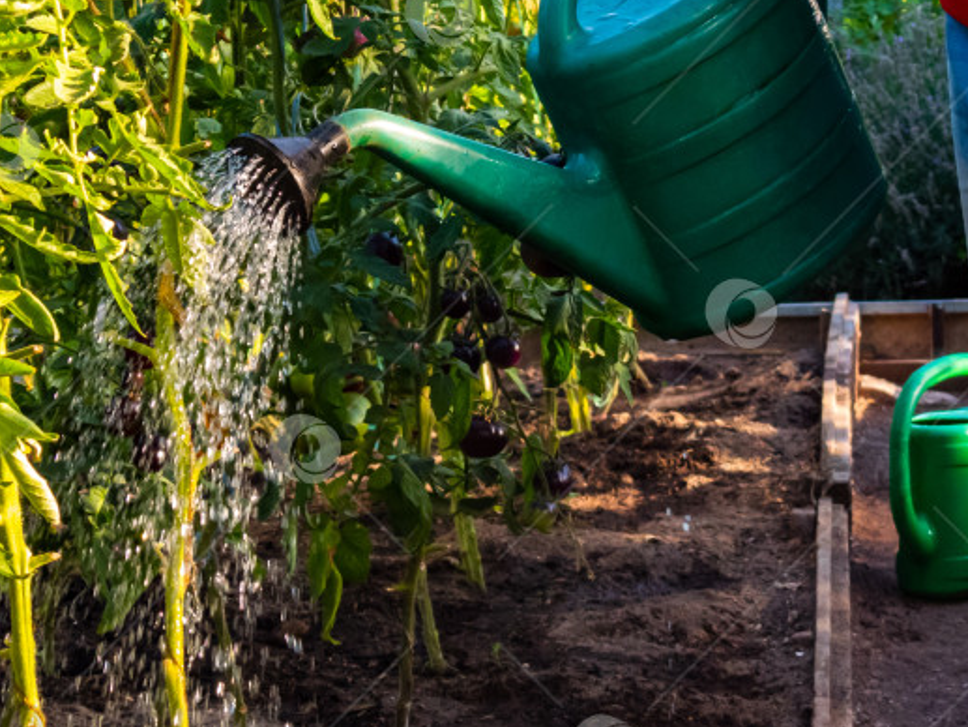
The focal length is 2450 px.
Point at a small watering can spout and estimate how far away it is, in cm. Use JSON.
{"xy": [487, 192], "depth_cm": 224.0}
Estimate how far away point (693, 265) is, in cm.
235.2
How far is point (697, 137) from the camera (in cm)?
229.9
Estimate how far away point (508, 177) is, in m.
2.25
